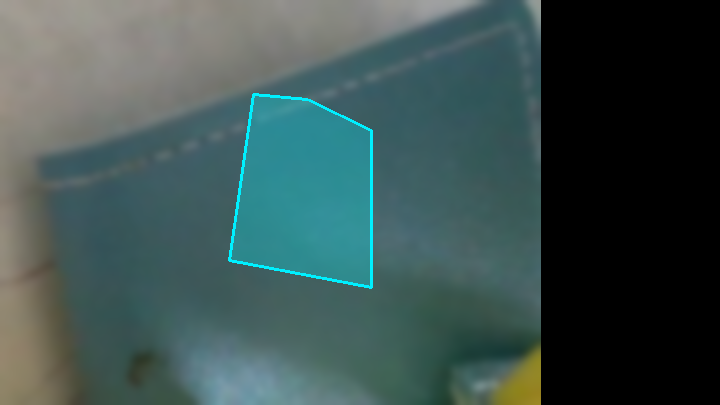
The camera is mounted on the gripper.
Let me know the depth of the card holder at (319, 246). 96 millimeters.
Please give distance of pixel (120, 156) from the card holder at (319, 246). 27 millimeters.
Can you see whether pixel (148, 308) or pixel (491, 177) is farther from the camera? Pixel (491, 177).
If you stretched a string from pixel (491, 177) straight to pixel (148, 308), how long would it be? 48 millimeters.
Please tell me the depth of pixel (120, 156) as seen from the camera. 83 millimeters.
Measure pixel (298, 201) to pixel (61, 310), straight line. 30 millimeters.
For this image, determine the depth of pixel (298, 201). 94 millimeters.
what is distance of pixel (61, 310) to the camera 90 millimeters.
